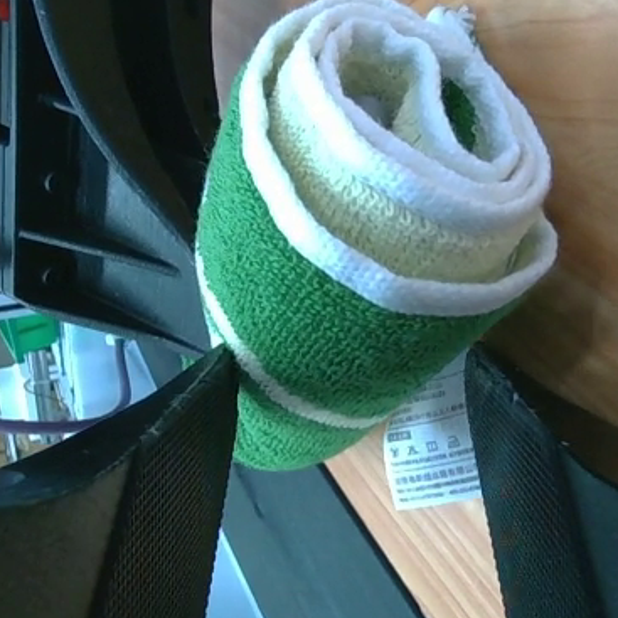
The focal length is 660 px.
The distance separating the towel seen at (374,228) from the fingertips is 6 cm.
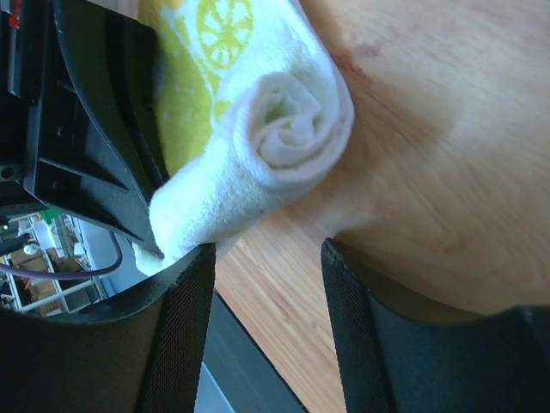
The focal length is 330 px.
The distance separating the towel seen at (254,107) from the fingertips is 7 cm.
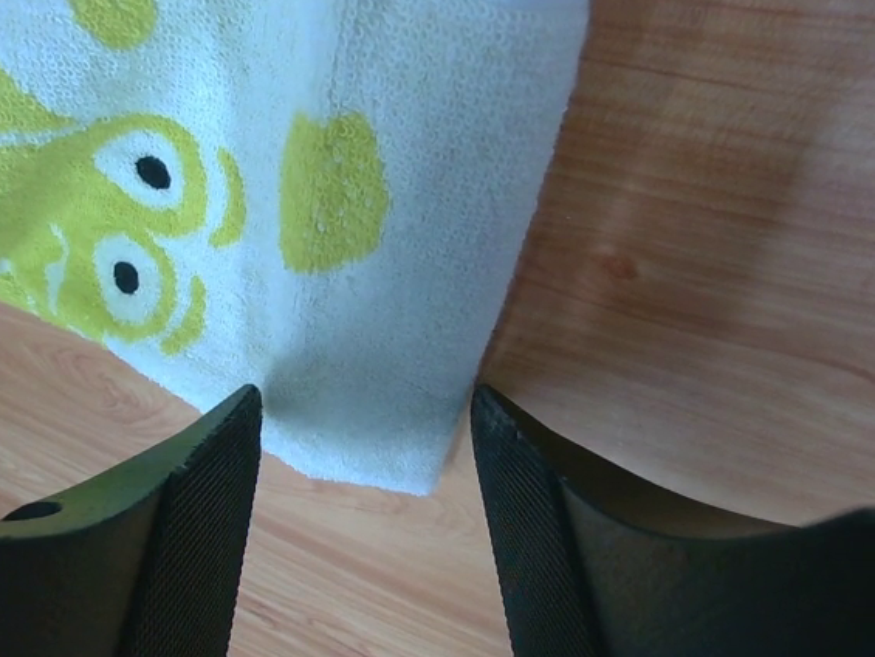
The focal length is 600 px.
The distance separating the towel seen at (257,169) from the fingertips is 6 cm.
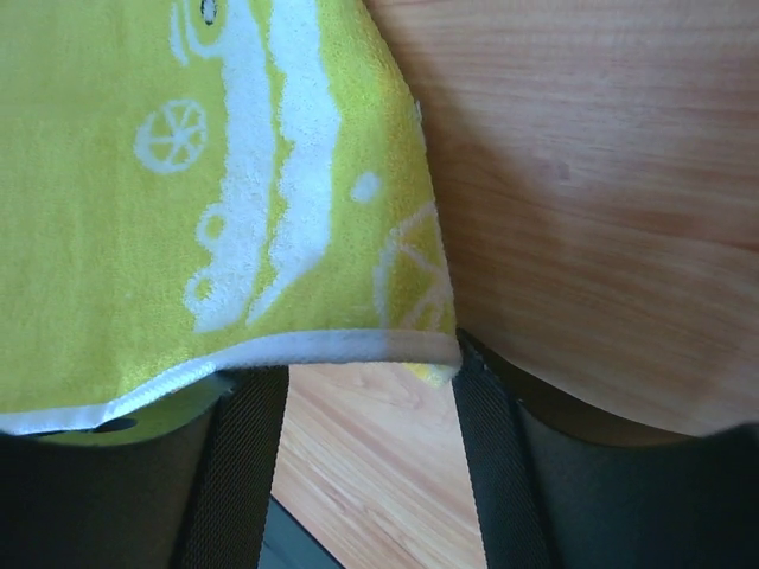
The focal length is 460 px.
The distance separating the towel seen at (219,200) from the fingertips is 7 cm.
